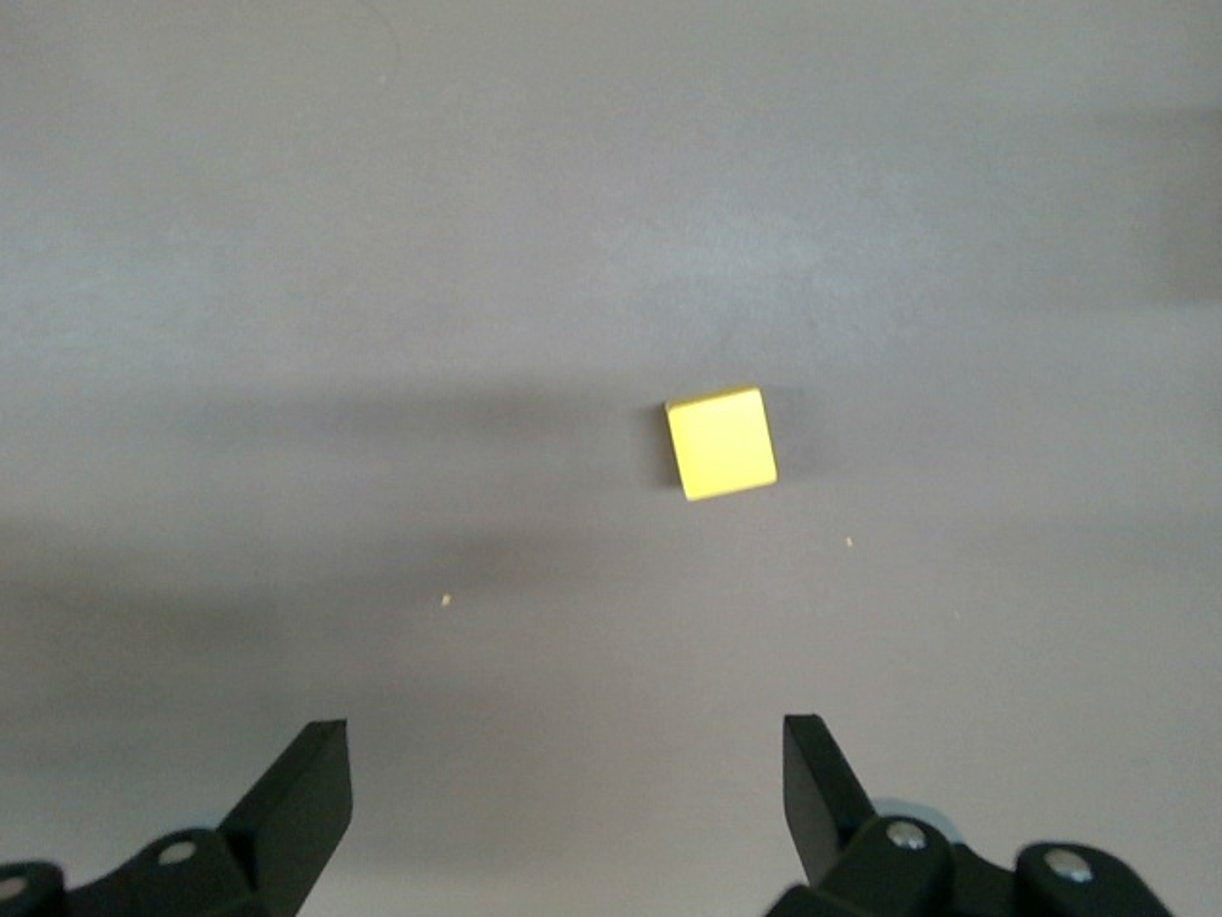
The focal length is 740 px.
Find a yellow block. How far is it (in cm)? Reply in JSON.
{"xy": [718, 430], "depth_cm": 37.9}
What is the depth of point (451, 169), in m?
0.408
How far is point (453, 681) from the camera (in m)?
0.460
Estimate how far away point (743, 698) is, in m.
0.457
